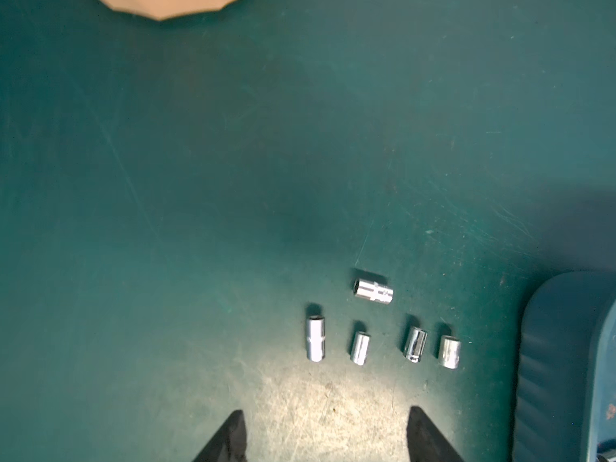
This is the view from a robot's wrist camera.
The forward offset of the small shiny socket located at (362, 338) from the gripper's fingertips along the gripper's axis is 75 mm.
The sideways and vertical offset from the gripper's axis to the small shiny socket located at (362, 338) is 23 mm to the right and 47 mm down.
